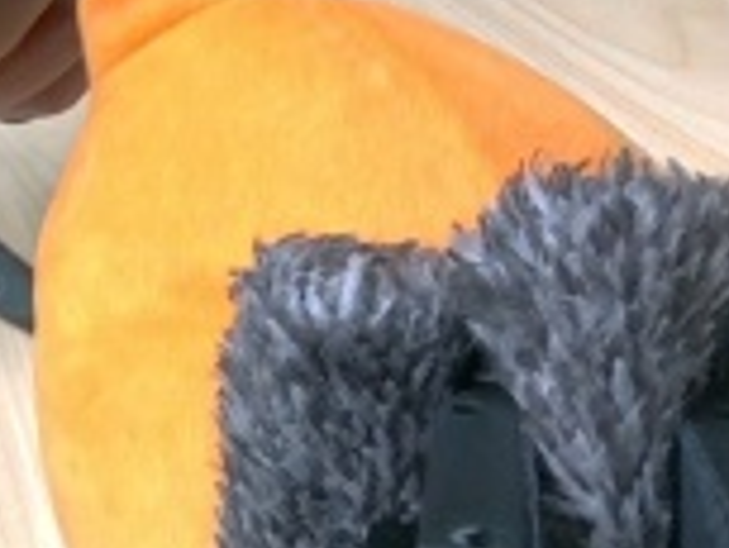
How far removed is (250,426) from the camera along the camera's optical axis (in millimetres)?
93

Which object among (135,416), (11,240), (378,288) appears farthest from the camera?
(11,240)

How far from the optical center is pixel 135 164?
0.521 ft

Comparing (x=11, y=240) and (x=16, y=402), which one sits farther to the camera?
(x=11, y=240)

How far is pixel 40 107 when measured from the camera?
0.893 ft

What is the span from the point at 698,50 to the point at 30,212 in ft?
0.738

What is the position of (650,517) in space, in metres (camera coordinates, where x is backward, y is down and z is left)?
(-0.082, 0.020, -0.024)

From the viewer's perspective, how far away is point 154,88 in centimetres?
16.3

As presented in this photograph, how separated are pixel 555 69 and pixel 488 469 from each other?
0.806ft

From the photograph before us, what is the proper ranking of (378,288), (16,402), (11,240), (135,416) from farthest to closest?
(11,240), (16,402), (135,416), (378,288)

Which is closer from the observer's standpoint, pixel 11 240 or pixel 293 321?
pixel 293 321

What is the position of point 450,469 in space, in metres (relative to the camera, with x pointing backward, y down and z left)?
(-0.080, 0.015, -0.007)

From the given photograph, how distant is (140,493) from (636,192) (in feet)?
0.281

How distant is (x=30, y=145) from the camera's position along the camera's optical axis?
1.312ft

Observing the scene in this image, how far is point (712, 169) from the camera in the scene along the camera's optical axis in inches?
10.14

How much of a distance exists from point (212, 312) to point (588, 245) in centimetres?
7.3

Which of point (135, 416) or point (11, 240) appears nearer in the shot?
point (135, 416)

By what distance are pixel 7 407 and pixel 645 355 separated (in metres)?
0.257

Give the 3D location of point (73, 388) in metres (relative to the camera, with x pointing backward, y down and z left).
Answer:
(-0.153, 0.017, 0.041)

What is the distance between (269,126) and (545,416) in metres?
0.081

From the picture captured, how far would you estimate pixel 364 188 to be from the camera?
14.0 centimetres

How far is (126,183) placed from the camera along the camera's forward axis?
0.158 m

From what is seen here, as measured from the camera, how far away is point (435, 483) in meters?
0.078
